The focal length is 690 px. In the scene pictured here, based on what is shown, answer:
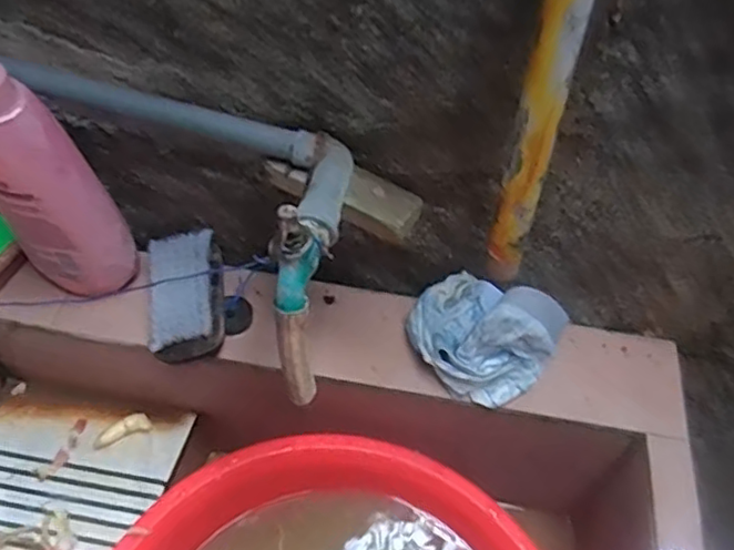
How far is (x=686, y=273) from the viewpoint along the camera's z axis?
23.20 inches

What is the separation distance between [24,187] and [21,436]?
27.9cm

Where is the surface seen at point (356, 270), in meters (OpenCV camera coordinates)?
(-0.010, -0.005, 0.665)

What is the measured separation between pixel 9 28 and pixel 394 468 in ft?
1.59

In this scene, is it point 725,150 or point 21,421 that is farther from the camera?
point 21,421

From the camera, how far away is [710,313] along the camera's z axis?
62.4cm

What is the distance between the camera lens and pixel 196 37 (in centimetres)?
49.4

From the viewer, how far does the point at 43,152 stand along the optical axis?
493 millimetres

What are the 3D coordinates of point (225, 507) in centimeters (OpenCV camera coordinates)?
(-12.6, 20.8, 61.4)

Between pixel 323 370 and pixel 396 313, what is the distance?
8.5 cm

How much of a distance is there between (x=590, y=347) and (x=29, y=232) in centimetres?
49.1

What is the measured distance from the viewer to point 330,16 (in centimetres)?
46.6

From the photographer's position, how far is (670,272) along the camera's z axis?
0.59 metres

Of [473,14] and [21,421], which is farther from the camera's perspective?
[21,421]

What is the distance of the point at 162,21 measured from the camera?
0.49 metres

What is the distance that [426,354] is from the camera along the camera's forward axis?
0.57 meters

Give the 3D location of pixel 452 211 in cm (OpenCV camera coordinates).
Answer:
(7.3, -5.4, 58.2)

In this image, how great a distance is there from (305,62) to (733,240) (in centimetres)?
36.9

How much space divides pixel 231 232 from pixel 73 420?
0.801 ft

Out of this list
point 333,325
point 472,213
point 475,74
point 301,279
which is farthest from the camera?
point 333,325

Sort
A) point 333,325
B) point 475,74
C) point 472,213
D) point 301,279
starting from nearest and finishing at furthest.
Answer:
point 301,279, point 475,74, point 472,213, point 333,325

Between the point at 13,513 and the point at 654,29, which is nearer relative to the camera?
the point at 654,29

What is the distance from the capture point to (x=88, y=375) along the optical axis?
667mm
